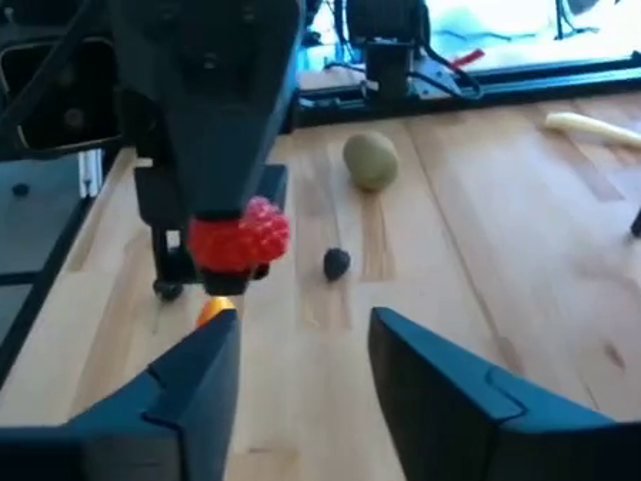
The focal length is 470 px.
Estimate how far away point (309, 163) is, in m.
0.538
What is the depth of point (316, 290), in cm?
39.2
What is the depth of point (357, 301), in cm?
37.7
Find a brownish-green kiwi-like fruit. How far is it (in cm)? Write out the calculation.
Pixel: (369, 150)
Edge pixels: (362, 133), (381, 189)
Size in the image = sqrt((381 - 362)**2 + (189 - 133)**2) = 59 px
True size ~ 5.9 cm
Depth = focal length * true size / size in the image = 470 * 5.9 / 59 = 47.0 cm
